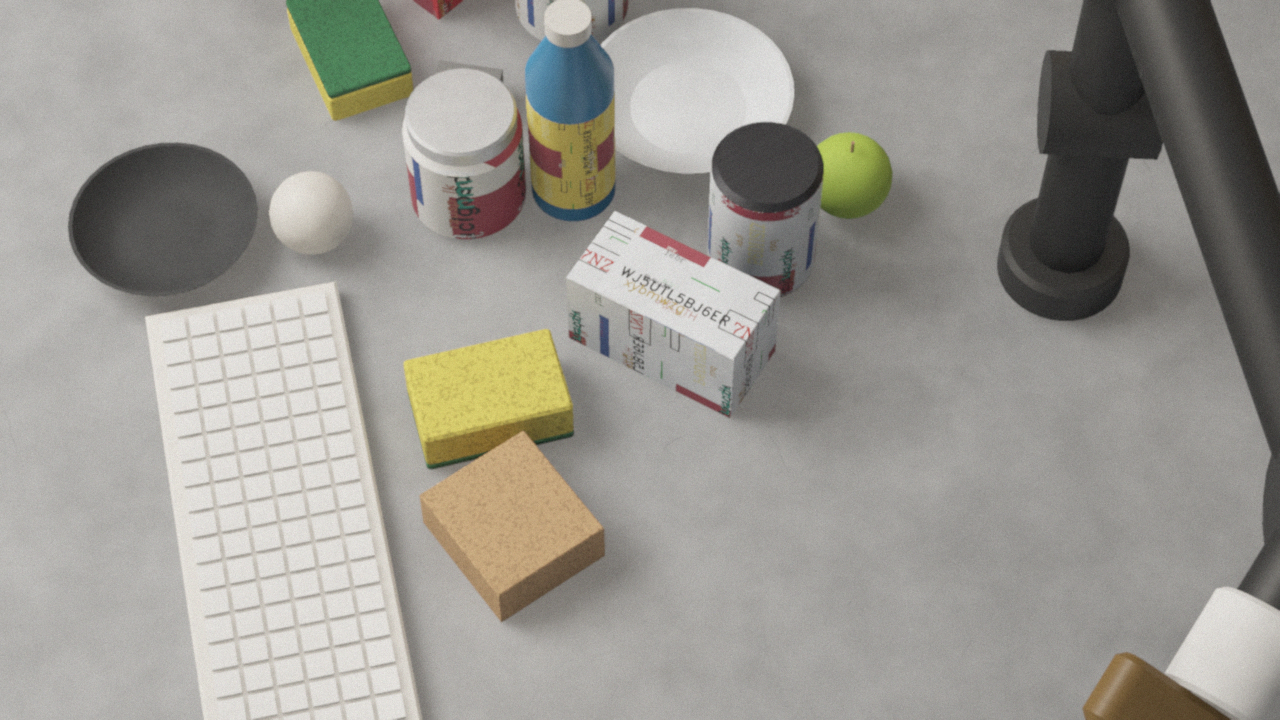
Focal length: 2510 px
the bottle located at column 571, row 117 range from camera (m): 1.65
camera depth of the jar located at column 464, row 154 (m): 1.66
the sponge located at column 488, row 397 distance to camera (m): 1.62
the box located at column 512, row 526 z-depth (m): 1.57
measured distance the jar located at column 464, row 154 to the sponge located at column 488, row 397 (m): 0.16
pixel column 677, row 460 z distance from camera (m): 1.64
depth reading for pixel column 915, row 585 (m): 1.59
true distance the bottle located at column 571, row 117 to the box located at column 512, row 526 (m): 0.28
